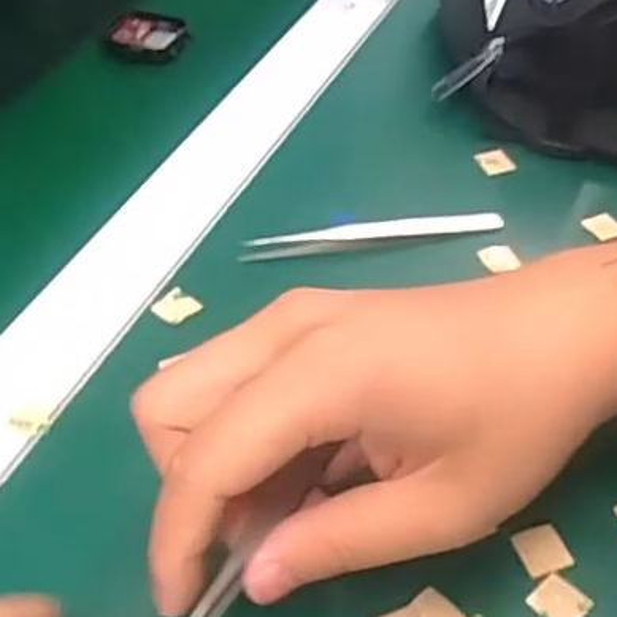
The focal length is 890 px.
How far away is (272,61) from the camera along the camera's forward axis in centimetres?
48.3

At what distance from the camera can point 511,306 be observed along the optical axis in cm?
24.7

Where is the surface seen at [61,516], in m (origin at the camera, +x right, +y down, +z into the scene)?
(-0.081, 0.068, 0.289)

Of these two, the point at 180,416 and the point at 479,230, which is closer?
the point at 180,416

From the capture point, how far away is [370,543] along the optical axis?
23.3 cm

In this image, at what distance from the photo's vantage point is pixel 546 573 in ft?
0.93

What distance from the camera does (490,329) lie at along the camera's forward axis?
0.792 ft

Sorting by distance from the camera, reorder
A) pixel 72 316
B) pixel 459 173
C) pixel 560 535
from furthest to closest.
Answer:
1. pixel 459 173
2. pixel 72 316
3. pixel 560 535

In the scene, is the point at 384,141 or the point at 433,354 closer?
the point at 433,354

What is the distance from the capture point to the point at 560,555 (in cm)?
28.8

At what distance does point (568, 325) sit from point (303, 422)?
0.09m

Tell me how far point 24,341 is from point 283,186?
0.14m

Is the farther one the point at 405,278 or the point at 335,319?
the point at 405,278

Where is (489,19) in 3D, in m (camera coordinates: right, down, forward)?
(0.090, -0.144, 0.446)

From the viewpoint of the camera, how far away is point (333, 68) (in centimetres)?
49.0

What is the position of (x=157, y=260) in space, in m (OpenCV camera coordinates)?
(-0.063, -0.020, 0.369)

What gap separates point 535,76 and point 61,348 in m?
0.27

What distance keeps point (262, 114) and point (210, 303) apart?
13.6 cm

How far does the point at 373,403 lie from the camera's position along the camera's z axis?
0.727ft

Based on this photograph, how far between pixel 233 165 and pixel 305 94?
0.07 meters

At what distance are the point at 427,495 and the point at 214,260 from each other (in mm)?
167

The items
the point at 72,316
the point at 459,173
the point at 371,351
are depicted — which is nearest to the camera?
the point at 371,351

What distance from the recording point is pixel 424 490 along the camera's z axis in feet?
0.75
